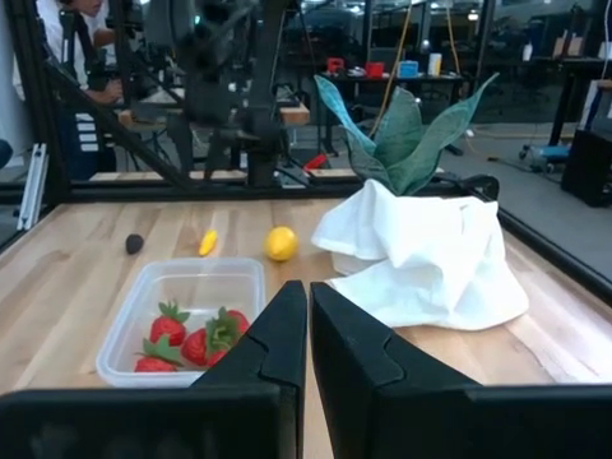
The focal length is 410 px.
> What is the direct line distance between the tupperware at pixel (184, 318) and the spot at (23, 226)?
about 39.0 centimetres
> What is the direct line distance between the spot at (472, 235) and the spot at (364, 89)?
about 411.4 centimetres
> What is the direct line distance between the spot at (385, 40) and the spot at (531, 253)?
about 426.1 centimetres
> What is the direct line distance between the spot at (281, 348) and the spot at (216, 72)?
about 48.5 centimetres
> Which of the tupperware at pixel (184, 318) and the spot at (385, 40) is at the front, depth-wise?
the tupperware at pixel (184, 318)
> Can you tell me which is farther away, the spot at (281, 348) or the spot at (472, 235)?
the spot at (472, 235)
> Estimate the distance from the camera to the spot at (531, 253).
about 56.0 centimetres
